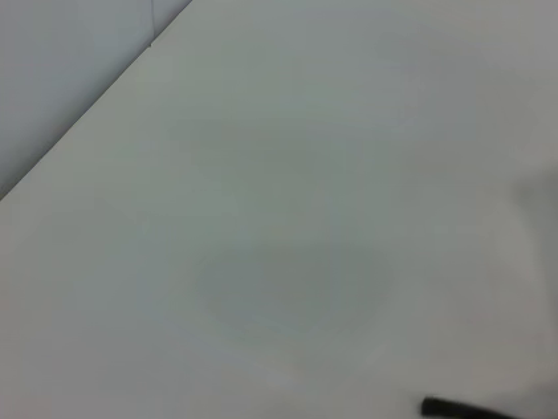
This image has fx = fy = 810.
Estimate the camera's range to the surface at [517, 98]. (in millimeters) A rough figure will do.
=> Maybe 558 millimeters.
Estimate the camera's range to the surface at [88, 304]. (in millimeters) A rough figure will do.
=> Maybe 416 millimeters.
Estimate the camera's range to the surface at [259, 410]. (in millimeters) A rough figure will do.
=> Maybe 382 millimeters.
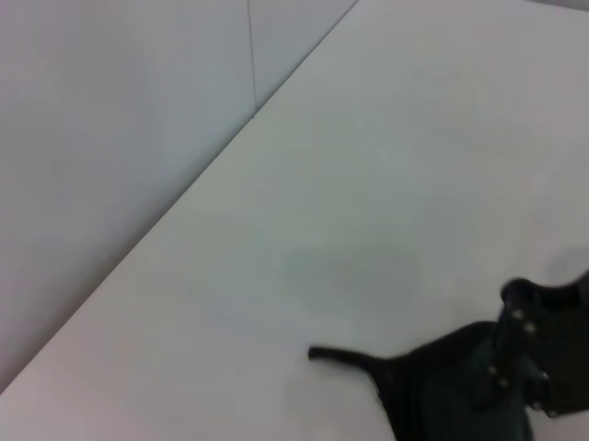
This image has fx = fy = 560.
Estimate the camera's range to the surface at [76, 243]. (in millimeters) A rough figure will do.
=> Maybe 407 millimeters.
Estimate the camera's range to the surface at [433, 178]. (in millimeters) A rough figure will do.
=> Maybe 509 millimeters.
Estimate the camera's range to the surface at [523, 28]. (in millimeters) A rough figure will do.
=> Maybe 696 millimeters.
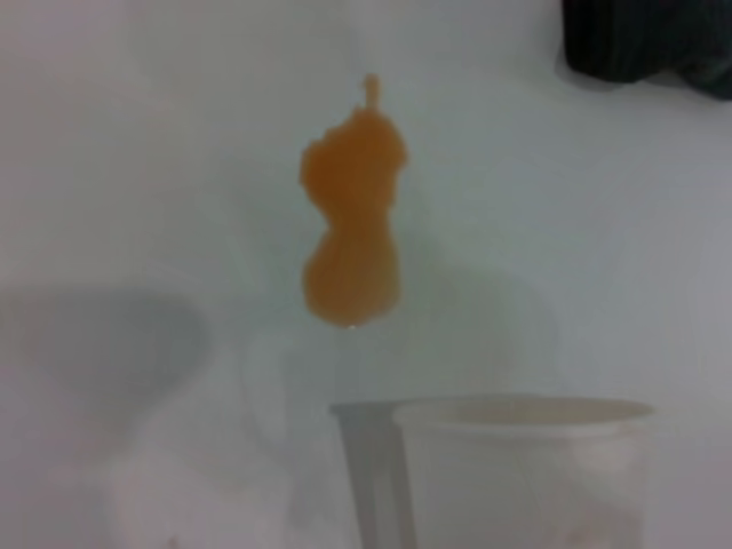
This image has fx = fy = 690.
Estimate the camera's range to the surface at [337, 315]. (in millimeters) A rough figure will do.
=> Maybe 231 millimeters.
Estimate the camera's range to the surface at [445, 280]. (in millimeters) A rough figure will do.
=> Maybe 245 millimeters.
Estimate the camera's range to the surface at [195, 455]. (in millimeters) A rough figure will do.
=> Maybe 210 millimeters.
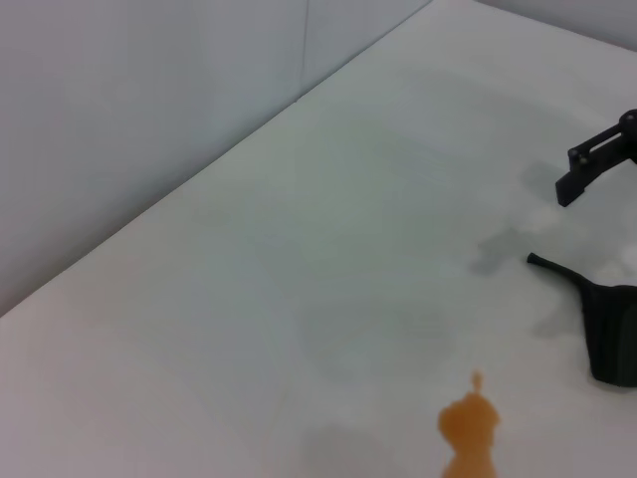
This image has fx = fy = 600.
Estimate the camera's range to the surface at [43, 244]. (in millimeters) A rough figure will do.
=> Maybe 431 millimeters.
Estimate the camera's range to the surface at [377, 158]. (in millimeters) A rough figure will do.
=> Maybe 572 millimeters.
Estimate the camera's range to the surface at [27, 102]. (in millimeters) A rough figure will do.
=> Maybe 363 millimeters.
